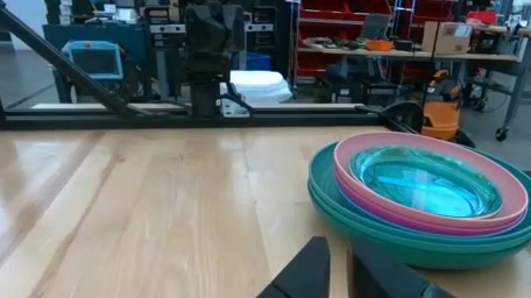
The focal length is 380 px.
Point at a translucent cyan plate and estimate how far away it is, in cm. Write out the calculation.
Location: (425, 184)
Opposite edges: (351, 158), (501, 203)
Size in the image = sqrt((501 - 351)^2 + (203 - 158)^2) = 157 px
Real size: about 15.7 cm
Depth = focal length * real size / size in the image = 380 * 15.7 / 157 = 38.0 cm
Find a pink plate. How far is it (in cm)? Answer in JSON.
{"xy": [450, 221], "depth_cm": 31.5}
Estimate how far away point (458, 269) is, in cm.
33.7
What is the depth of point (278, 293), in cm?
7.0
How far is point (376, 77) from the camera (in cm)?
334.5
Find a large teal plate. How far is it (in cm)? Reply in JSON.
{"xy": [425, 248], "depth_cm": 32.1}
